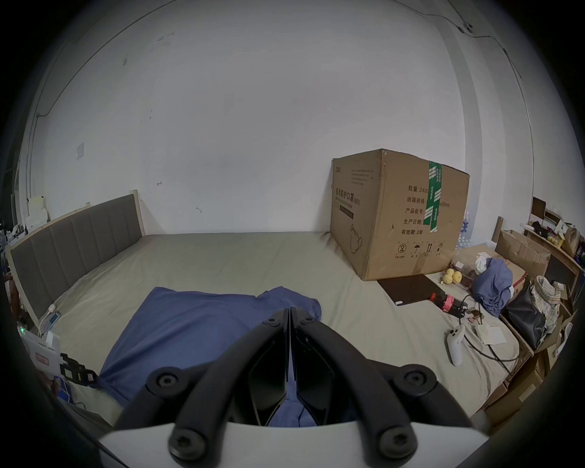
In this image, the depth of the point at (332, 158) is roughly 104.8 centimetres.
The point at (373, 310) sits 48.6 centimetres from the camera.
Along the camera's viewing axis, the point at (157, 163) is 96.8 centimetres out.
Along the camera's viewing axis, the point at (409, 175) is 49.9 centimetres out.
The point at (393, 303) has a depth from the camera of 50.5 centimetres.
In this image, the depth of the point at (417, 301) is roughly 49.4 centimetres.
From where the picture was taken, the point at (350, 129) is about 97.5 centimetres away.
